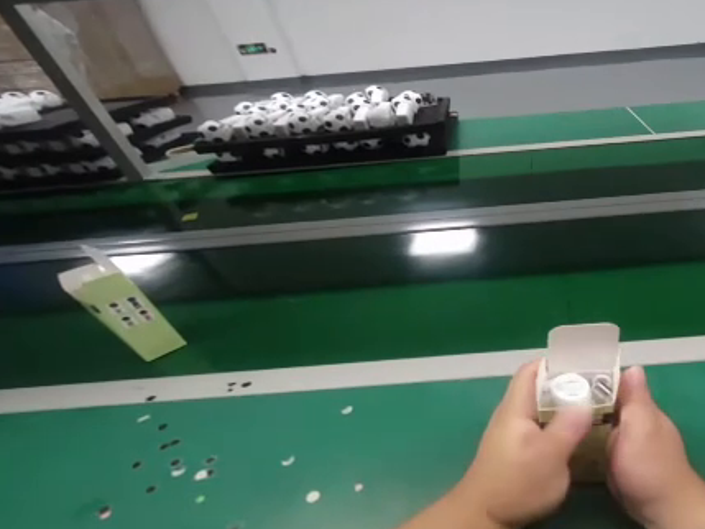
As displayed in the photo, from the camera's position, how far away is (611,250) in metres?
1.490

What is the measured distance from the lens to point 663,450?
27.8 cm

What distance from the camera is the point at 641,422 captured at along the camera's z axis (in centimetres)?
28.8

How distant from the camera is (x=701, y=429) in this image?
0.373m

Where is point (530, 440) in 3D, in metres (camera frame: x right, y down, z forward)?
(0.106, 0.145, 0.300)

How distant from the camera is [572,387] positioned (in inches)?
12.72

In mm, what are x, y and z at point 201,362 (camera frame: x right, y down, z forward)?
(-373, 348, 1594)

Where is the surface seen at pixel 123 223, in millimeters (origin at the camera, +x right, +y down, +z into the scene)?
(-539, -139, 1576)

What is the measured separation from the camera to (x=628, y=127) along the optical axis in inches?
45.01

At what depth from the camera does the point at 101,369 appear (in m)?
1.433

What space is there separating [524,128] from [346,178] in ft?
1.614

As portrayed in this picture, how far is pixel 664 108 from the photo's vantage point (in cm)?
114.7

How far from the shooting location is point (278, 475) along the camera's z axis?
48.6 cm
